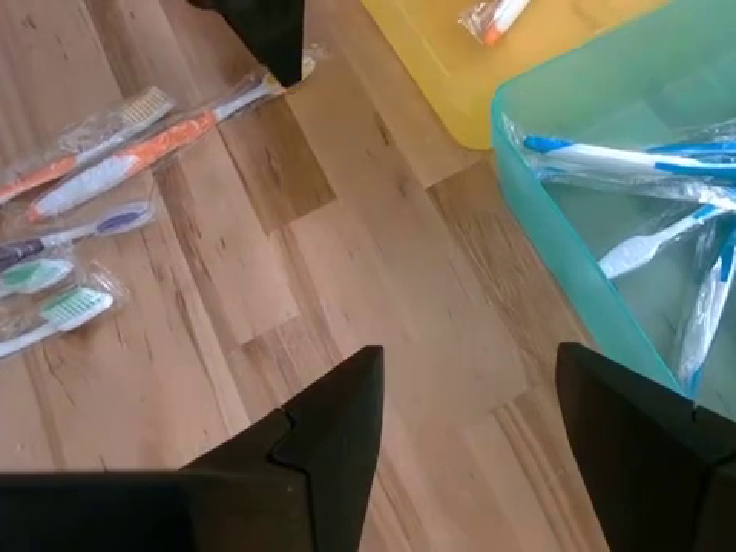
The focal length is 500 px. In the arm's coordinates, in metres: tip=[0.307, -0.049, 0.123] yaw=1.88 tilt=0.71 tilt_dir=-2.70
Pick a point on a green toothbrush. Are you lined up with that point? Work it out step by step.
Green toothbrush: at (69, 312)
Going straight down, the gripper lands at: (487, 408)
Offset right in the image: about -0.209 m
Offset up in the image: about 0.047 m
Image right, in the arm's axes = (cos(yaw), sin(yaw)) = (cos(1.88), sin(1.88)) = (-0.304, 0.953)
Image up, in the arm's axes = (-sin(yaw), cos(yaw)) = (-0.953, -0.304)
Move = offset right * image right + offset up * image up = -0.209 * (-0.304, 0.953) + 0.047 * (-0.953, -0.304) = (0.019, -0.213) m
New position = tip + move = (0.307, -0.049) + (0.019, -0.213) = (0.326, -0.262) m
Distance to move = sqrt(0.019^2 + (-0.213)^2) = 0.214 m
Lined up (within 0.02 m)? 0.214 >= 0.02, so no
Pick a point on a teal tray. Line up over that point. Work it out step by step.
Teal tray: at (664, 77)
Going straight down, the gripper lands at: (487, 408)
Offset right in the image: about 0.104 m
Offset up in the image: about 0.174 m
Image right, in the arm's axes = (cos(yaw), sin(yaw)) = (cos(1.88), sin(1.88)) = (-0.304, 0.953)
Image up, in the arm's axes = (-sin(yaw), cos(yaw)) = (-0.953, -0.304)
Move = offset right * image right + offset up * image up = 0.104 * (-0.304, 0.953) + 0.174 * (-0.953, -0.304) = (-0.197, 0.046) m
New position = tip + move = (0.307, -0.049) + (-0.197, 0.046) = (0.110, -0.003) m
Distance to move = sqrt((-0.197)^2 + 0.046^2) = 0.202 m
Lined up before the move (within 0.02 m)? 0.202 >= 0.02, so no
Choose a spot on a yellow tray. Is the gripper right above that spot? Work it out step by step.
Yellow tray: at (457, 68)
Going straight down, the gripper lands at: (487, 408)
Offset right in the image: about -0.010 m
Offset up in the image: about 0.193 m
Image right, in the arm's axes = (cos(yaw), sin(yaw)) = (cos(1.88), sin(1.88)) = (-0.304, 0.953)
Image up, in the arm's axes = (-sin(yaw), cos(yaw)) = (-0.953, -0.304)
Move = offset right * image right + offset up * image up = -0.010 * (-0.304, 0.953) + 0.193 * (-0.953, -0.304) = (-0.181, -0.068) m
New position = tip + move = (0.307, -0.049) + (-0.181, -0.068) = (0.126, -0.117) m
Distance to move = sqrt((-0.181)^2 + (-0.068)^2) = 0.193 m
Lined up (within 0.02 m)? 0.193 >= 0.02, so no
